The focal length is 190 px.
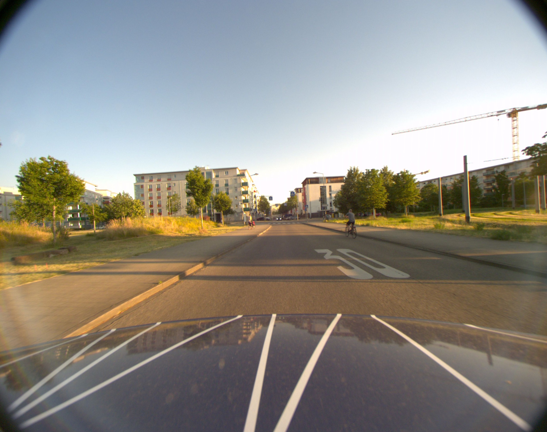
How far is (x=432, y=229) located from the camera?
44.1ft

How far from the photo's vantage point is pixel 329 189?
230 ft

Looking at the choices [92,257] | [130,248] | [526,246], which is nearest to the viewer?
[526,246]

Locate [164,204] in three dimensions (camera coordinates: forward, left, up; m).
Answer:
(65.74, 37.78, 4.61)

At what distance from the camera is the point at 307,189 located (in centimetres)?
7017

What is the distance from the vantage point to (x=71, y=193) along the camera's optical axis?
45.3 feet

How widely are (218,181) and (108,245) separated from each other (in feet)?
181

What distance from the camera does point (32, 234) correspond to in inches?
598

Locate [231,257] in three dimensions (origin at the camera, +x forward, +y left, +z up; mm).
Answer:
(7788, 1751, -1609)

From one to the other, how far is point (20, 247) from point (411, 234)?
25837 millimetres

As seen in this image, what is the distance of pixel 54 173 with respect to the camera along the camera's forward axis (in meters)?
13.0

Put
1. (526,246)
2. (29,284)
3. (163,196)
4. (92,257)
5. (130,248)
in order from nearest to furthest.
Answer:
(29,284) → (526,246) → (92,257) → (130,248) → (163,196)

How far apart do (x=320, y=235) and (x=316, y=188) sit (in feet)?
190

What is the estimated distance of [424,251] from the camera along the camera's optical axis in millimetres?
7532

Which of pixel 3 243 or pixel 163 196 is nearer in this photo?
pixel 3 243

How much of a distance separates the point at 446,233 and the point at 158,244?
17.0 m

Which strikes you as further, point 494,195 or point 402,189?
point 494,195

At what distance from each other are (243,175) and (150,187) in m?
32.4

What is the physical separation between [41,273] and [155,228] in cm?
1033

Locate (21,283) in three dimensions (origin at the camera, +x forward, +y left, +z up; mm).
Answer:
(4835, 6369, -1638)

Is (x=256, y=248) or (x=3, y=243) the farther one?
(x=3, y=243)

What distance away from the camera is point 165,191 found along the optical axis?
65623 millimetres

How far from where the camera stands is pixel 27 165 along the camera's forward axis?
11627 mm
